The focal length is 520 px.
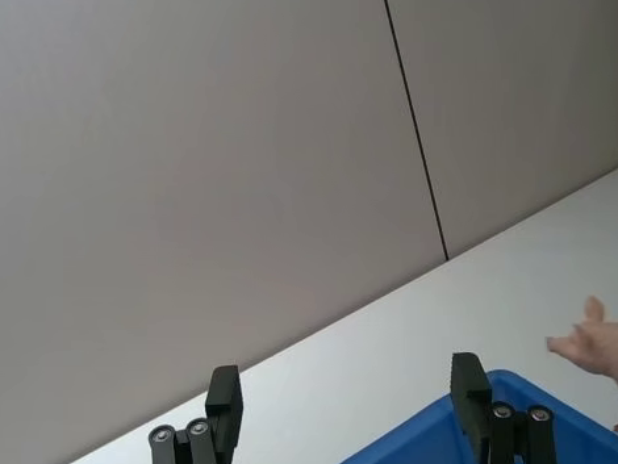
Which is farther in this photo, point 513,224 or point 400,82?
point 513,224

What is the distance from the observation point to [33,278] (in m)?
0.463

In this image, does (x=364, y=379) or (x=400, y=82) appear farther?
(x=400, y=82)

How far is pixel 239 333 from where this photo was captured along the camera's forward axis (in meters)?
0.562

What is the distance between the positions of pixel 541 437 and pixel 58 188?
0.434m

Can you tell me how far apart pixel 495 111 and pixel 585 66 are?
0.170 meters

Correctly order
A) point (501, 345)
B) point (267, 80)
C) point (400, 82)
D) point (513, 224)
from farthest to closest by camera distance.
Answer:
point (513, 224) > point (400, 82) > point (267, 80) > point (501, 345)

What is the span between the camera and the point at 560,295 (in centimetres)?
52.3

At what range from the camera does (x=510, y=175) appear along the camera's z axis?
68.2 centimetres

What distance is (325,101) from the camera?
1.800 ft

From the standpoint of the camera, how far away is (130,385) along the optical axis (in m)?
0.522

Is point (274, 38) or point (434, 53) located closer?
point (274, 38)

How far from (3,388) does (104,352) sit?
0.285 ft

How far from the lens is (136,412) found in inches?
20.88

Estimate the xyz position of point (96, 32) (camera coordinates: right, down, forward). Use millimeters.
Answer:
(-186, -175, 446)

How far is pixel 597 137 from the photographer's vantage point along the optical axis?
734mm

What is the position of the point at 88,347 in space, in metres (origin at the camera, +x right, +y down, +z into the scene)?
(-0.207, 0.109, 0.497)

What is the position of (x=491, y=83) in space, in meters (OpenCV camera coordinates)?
(0.228, -0.186, 0.635)

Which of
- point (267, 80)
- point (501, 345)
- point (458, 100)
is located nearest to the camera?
point (501, 345)

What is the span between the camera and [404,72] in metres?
0.581

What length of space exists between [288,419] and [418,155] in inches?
12.99

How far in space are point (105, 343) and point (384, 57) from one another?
415mm

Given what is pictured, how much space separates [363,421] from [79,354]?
0.885 ft
